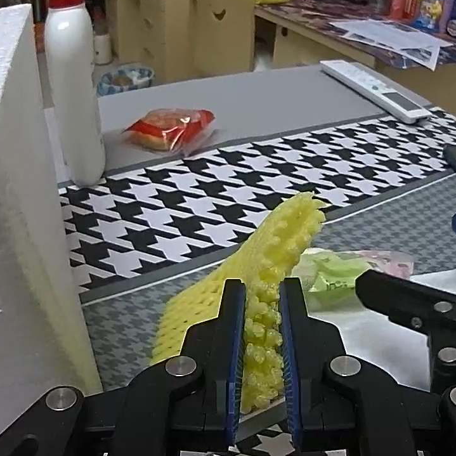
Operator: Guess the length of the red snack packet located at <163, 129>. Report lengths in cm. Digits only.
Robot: 8.1
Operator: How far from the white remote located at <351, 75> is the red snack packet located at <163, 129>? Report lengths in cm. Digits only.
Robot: 30.2
